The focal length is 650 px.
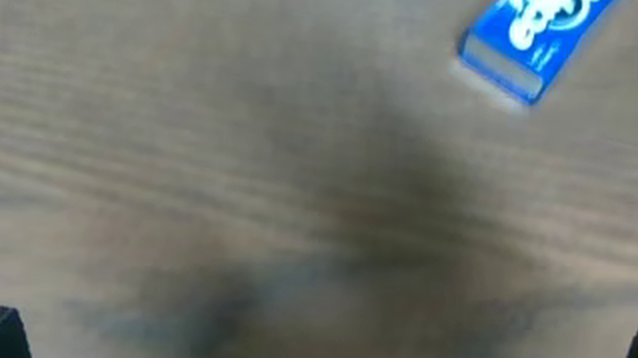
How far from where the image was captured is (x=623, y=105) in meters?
0.267

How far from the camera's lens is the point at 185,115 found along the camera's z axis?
258 millimetres

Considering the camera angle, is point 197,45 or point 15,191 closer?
point 15,191

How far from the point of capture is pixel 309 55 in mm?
272

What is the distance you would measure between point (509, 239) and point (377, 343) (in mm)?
62

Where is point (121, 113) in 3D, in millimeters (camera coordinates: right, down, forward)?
(-79, -27, 257)

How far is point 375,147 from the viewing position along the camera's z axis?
255mm

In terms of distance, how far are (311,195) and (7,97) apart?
0.422 ft

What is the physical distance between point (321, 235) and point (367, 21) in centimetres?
10.0

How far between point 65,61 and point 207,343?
0.431 ft

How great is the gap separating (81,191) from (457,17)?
173mm

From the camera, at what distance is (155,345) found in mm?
222

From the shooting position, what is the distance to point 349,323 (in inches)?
8.94

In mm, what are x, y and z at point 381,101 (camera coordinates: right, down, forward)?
(25, -32, 264)

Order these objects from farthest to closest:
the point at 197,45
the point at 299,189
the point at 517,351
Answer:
the point at 197,45, the point at 299,189, the point at 517,351

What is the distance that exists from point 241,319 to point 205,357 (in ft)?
0.055

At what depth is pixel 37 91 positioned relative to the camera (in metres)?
0.260

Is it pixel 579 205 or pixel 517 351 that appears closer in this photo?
pixel 517 351

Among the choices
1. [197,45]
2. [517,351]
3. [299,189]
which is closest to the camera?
[517,351]

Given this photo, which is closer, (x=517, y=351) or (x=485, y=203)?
(x=517, y=351)

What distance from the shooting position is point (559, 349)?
0.740 feet

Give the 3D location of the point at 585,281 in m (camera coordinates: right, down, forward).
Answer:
(0.095, 0.036, 0.236)

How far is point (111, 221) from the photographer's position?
0.239m
